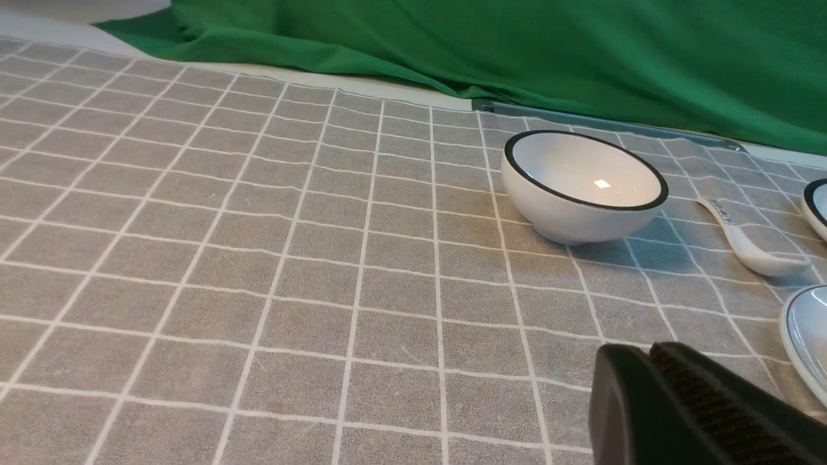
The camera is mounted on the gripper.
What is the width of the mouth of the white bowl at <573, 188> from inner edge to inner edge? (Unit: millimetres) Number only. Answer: 104
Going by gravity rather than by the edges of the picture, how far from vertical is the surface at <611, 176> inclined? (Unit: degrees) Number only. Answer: 41
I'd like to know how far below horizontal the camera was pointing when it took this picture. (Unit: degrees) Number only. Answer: 34
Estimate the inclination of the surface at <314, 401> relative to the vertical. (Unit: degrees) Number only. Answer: 90
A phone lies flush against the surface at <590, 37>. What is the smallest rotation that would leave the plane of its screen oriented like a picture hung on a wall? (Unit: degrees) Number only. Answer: 0
